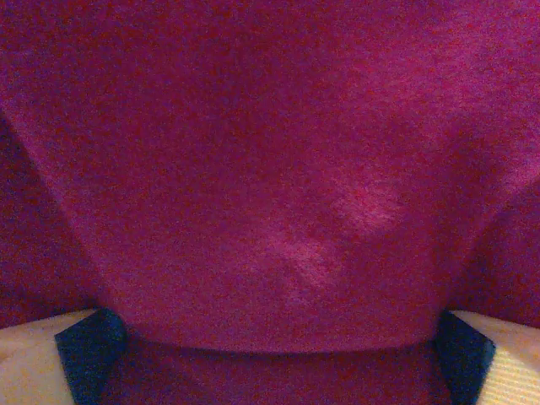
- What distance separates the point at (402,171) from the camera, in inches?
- Looks like 3.2 in.
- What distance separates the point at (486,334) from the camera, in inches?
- Looks like 2.9 in.
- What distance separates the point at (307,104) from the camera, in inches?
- Looks like 3.0 in.
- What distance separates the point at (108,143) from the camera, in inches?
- Looks like 3.1 in.
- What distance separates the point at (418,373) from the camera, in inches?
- Looks like 3.6 in.
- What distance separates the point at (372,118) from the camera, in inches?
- Looks like 3.1 in.
